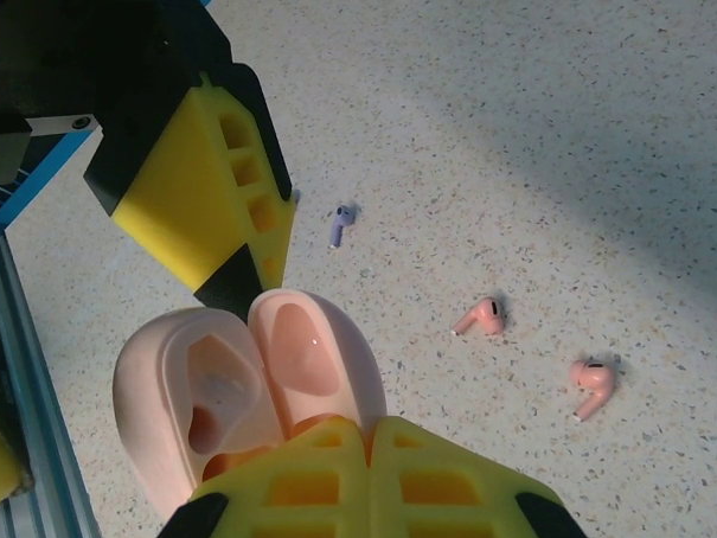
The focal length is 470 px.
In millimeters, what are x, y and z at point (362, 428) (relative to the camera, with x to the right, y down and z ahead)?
(1, 29, 83)

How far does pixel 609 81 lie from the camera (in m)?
0.30

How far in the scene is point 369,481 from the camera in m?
0.07

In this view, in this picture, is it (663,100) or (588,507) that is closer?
(588,507)

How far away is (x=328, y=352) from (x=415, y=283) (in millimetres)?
233

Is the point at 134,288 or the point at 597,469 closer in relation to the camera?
the point at 597,469

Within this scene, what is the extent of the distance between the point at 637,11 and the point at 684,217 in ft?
0.53

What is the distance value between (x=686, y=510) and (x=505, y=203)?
0.19m

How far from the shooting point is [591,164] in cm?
29.0

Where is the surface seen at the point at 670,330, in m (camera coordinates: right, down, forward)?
(0.163, 0.032, 0.238)

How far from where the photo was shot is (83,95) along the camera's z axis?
0.13m

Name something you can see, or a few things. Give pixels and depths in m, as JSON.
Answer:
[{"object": "case", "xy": [221, 385], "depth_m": 0.089}]

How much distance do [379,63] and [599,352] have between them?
0.982 feet

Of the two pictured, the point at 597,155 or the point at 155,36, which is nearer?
the point at 155,36

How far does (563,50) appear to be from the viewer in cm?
33.0

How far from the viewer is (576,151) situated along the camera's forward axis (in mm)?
297

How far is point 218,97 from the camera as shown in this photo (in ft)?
0.41

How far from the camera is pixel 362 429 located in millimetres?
83
